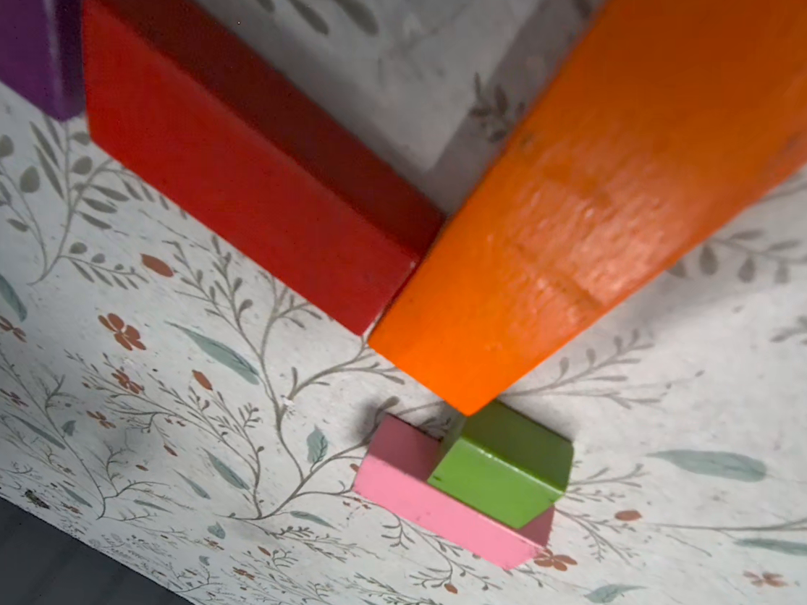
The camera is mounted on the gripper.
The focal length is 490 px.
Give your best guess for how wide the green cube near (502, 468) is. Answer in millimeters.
32mm
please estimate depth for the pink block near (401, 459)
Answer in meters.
0.144m
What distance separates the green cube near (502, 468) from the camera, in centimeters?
12.4cm
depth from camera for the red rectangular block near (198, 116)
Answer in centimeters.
7.8cm
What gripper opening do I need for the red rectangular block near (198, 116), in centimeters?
3.1cm
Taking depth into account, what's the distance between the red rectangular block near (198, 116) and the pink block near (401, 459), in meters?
0.094m
